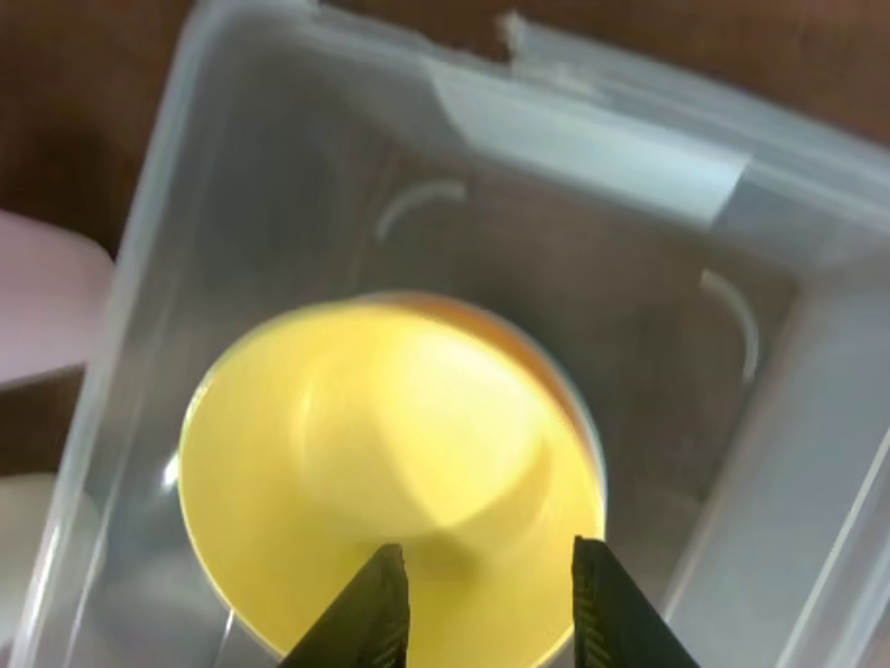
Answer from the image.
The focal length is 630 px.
Q: Do you need to move left to be aligned with the container seen at (765, 283)? Return a boolean.
A: False
Q: Do you need to move left to be aligned with the yellow cup seen at (387, 426)? Return a boolean.
A: True
Q: Distance the end effector must still advance to draw even with the yellow cup seen at (387, 426)?
A: 10.6 cm.
